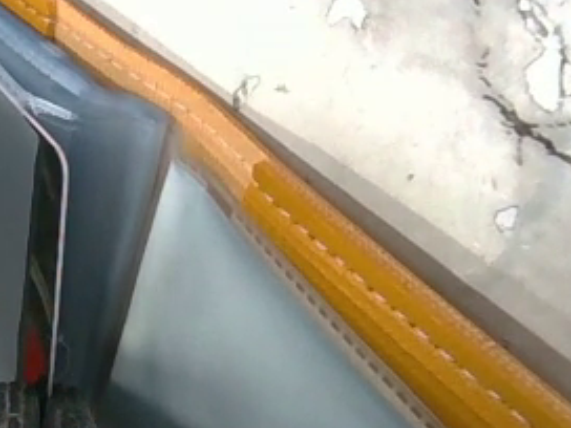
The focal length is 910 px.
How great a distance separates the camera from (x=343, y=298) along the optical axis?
0.108m

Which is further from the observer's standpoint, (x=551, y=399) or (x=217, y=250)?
(x=217, y=250)

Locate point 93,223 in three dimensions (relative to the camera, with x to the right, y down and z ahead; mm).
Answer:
(-27, 1, 129)

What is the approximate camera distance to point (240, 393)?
0.122 m

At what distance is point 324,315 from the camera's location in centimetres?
10.9

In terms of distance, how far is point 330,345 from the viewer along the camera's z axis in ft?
0.363

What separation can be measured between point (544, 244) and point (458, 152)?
0.041 ft

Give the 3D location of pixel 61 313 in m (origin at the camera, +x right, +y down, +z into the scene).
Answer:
(-0.034, 0.015, 0.136)

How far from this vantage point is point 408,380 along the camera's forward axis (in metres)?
0.105

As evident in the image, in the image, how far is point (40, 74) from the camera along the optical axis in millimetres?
129

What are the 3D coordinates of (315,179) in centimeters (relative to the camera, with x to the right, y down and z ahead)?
(0.3, -0.4, 11.3)

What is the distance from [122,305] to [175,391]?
0.015 meters

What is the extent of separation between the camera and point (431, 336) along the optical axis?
0.102 metres

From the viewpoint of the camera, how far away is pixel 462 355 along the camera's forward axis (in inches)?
3.95

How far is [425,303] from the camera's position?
10.3 centimetres

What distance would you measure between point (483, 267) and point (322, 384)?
0.024 m

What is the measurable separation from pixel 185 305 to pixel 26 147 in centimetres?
3.4

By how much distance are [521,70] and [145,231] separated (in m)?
0.055
